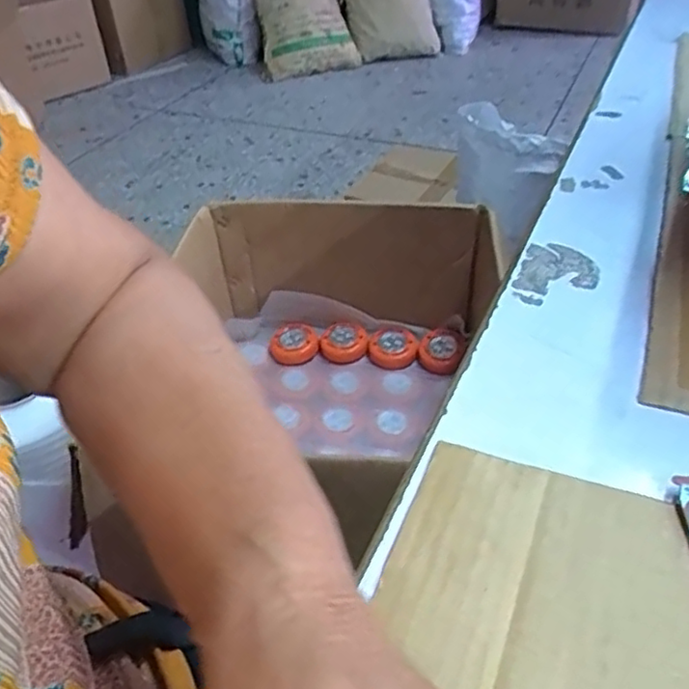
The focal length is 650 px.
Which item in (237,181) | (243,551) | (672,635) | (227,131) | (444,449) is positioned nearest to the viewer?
(243,551)

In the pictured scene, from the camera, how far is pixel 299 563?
14.7 centimetres

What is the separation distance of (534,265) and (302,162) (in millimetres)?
2007

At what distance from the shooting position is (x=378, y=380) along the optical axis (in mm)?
893

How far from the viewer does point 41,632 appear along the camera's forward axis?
232 millimetres

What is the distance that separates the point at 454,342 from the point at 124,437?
2.361 feet

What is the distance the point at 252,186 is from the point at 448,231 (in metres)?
1.50

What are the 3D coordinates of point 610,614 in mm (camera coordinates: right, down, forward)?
(83, 84, 203)

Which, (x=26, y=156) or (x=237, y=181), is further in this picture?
(x=237, y=181)

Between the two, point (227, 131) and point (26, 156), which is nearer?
point (26, 156)

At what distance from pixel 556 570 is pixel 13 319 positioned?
222 mm

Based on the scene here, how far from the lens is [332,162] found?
2.25m

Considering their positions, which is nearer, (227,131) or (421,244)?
(421,244)

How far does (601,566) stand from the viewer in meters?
0.22

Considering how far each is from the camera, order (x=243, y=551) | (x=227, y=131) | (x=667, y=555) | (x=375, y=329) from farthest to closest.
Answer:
(x=227, y=131) → (x=375, y=329) → (x=667, y=555) → (x=243, y=551)

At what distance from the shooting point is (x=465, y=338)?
2.963 feet

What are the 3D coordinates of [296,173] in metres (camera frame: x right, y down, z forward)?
(-0.159, -0.572, 2.179)

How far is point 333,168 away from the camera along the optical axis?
2.22 metres

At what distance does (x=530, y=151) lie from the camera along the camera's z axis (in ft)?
2.73

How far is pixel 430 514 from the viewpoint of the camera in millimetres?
236

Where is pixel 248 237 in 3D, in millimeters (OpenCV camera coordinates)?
(-125, -139, 852)

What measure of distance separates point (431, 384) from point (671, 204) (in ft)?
1.64
